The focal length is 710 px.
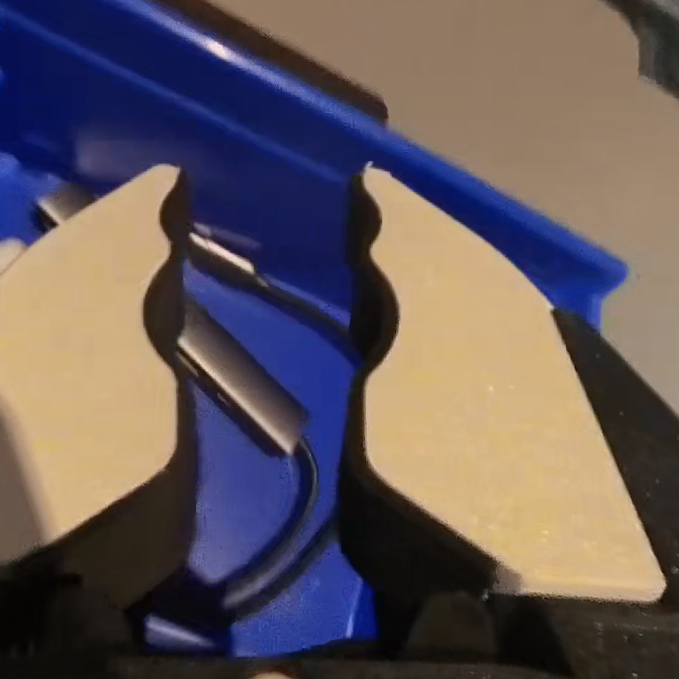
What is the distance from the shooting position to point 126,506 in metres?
0.070

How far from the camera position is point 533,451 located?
78 millimetres

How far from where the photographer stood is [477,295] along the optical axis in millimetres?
96

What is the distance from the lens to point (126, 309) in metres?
0.088

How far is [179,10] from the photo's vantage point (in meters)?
0.291

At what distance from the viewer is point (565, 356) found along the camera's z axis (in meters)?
0.089
